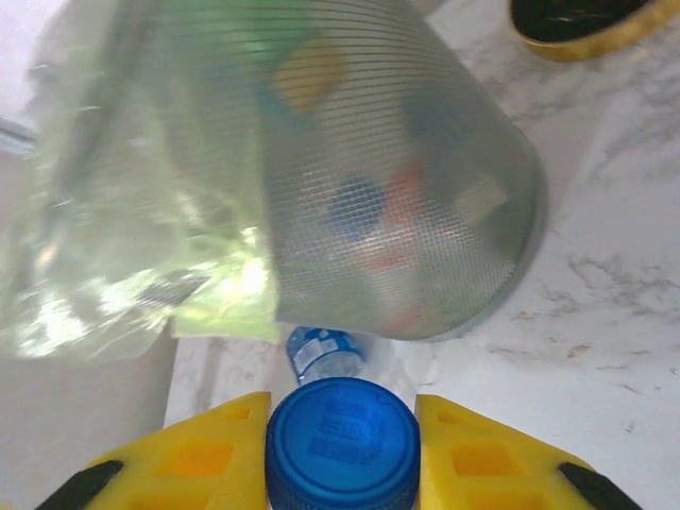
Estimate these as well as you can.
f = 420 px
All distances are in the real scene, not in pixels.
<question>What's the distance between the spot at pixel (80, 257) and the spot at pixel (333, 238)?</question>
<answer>About 0.100 meters.</answer>
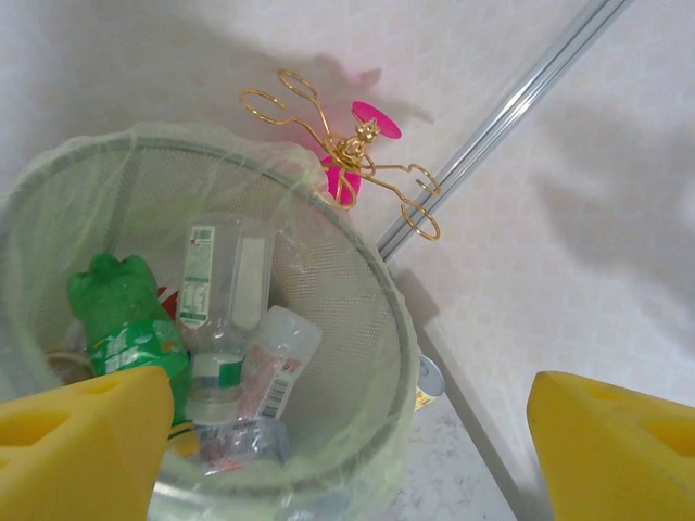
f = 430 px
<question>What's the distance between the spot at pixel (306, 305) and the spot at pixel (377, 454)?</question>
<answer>About 0.190 meters.</answer>
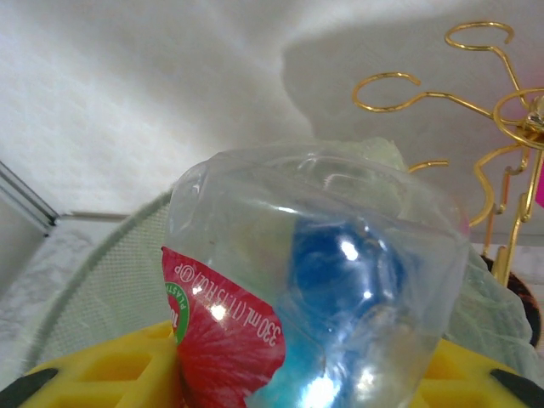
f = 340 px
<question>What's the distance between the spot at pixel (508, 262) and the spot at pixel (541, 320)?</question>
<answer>About 0.206 meters.</answer>
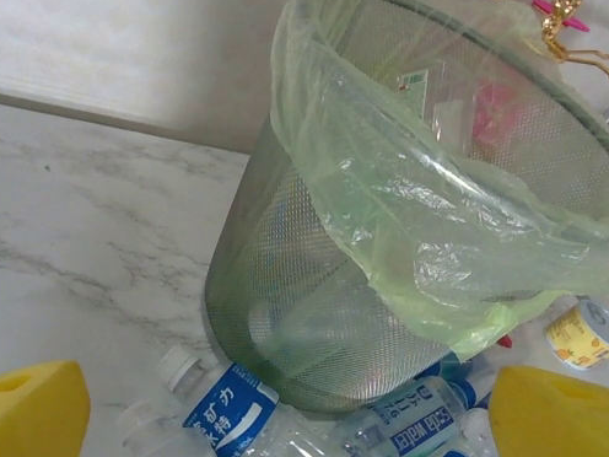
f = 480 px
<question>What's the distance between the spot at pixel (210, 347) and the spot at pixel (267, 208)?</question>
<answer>About 0.167 meters.</answer>
